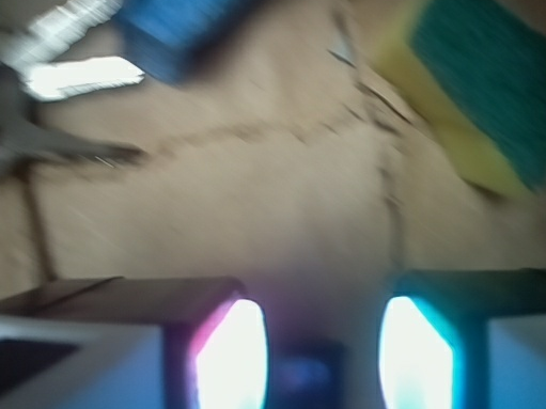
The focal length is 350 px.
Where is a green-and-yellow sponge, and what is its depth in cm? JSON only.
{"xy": [487, 80], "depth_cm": 8.9}
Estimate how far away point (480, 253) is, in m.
0.12
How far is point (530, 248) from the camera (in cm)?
11.8
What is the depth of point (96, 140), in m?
0.10
